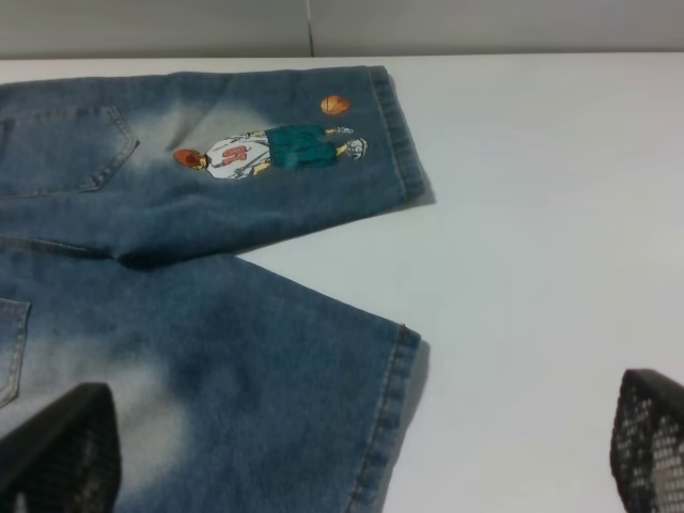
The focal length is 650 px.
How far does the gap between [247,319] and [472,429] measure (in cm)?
16.5

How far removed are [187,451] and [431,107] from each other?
378 mm

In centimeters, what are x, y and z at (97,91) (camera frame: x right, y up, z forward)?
(-22.7, 15.3, 60.5)

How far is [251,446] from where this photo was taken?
15.10 inches

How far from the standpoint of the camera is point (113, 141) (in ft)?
1.836

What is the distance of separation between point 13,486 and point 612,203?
0.500 meters

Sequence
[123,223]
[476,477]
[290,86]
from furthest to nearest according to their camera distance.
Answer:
[290,86] > [123,223] > [476,477]

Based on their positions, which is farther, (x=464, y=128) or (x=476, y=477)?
(x=464, y=128)

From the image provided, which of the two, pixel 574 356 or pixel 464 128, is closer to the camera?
pixel 574 356

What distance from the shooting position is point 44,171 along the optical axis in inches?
20.95

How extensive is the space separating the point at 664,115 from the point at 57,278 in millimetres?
521

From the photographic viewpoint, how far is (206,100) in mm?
596

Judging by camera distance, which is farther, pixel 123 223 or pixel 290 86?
pixel 290 86

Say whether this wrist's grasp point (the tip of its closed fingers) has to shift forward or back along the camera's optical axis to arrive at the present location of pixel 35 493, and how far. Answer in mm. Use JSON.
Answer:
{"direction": "back", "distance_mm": 29}

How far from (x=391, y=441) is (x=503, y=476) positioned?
2.55 inches

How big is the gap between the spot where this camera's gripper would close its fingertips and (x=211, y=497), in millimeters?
277

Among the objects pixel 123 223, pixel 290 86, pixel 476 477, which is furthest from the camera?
pixel 290 86

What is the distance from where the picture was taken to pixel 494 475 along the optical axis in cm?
36.7

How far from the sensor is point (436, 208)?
515 millimetres

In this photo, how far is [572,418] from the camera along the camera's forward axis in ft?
1.274

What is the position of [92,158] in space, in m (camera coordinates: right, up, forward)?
(-0.210, 0.082, 0.546)

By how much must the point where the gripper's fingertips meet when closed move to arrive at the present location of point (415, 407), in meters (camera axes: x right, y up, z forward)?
(0.041, -0.062, 0.277)

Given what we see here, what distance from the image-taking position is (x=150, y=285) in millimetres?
465

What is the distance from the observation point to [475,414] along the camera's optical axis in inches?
15.47

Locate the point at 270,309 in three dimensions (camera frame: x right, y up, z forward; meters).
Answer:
(-0.051, -0.036, 0.451)

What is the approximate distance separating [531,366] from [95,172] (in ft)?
1.212

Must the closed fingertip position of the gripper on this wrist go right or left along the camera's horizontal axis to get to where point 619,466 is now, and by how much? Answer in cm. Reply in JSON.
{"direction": "right", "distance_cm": 5.2}
